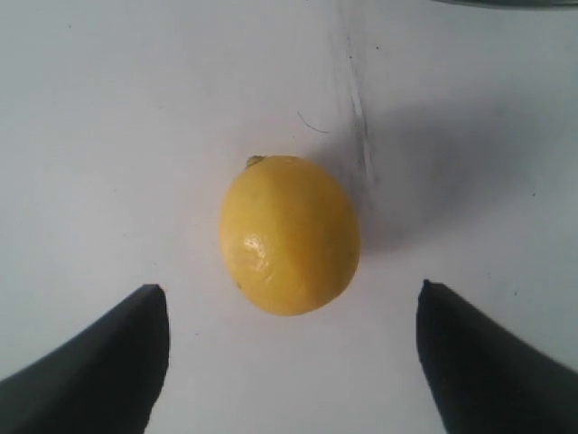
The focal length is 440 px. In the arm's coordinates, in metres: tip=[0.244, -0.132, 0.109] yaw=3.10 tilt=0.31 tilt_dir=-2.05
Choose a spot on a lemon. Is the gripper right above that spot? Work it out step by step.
Lemon: pixel (287, 226)
Going straight down, the gripper lands at: (275, 274)
Offset right in the image ≈ 0.003 m
Offset up in the image ≈ 0.017 m
Image right, in the arm's axes = (cos(yaw), sin(yaw)) = (cos(3.10), sin(3.10)) = (-0.999, 0.042)
Image up, in the arm's axes = (-sin(yaw), cos(yaw)) = (-0.042, -0.999)
Move = offset right × image right + offset up × image up = 0.003 × (-0.999, 0.042) + 0.017 × (-0.042, -0.999) = (-0.004, -0.017) m
Target = tip + move = (0.244, -0.132) + (-0.004, -0.017) = (0.240, -0.149) m
Length of the move = √((-0.004)² + (-0.017)²) = 0.017 m
Lined up (within 0.02 m)? 0.017 < 0.02, so yes
